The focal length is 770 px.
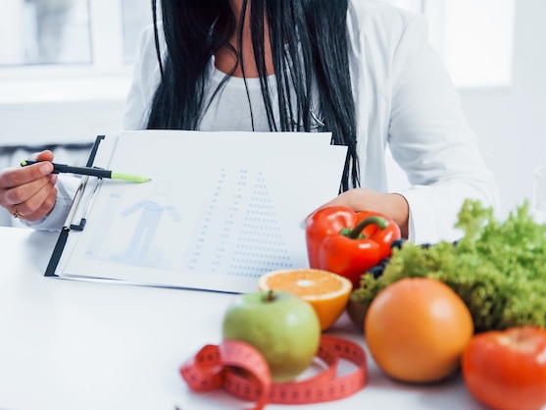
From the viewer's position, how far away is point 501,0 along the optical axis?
234 cm

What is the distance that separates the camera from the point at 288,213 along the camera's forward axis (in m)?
1.03

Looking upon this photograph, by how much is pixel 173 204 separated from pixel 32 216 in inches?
11.5

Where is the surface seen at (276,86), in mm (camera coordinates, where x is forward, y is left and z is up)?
(1382, -7, 212)

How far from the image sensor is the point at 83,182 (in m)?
1.14

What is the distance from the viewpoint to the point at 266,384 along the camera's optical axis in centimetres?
66

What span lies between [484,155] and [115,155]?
1549 millimetres

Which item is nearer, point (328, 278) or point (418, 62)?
point (328, 278)

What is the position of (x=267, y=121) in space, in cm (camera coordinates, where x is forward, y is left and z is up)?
(143, 1, 16)

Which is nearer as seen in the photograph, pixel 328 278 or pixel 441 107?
pixel 328 278

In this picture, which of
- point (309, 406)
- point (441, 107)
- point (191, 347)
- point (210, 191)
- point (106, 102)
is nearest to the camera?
point (309, 406)

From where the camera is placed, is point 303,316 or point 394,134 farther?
point 394,134

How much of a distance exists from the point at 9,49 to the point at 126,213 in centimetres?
179

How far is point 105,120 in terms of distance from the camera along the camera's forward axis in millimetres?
2340

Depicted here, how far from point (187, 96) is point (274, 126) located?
0.20 metres

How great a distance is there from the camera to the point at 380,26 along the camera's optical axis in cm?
142

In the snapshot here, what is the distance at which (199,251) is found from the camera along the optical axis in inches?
40.7

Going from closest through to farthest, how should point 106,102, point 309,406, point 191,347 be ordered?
point 309,406 < point 191,347 < point 106,102

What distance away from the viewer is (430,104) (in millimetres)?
1372

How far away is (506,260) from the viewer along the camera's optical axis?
2.40 feet

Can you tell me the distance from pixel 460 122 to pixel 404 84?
12cm

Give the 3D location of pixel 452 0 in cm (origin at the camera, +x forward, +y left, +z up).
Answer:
(243, -57, 65)

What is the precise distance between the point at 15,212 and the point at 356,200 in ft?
1.85
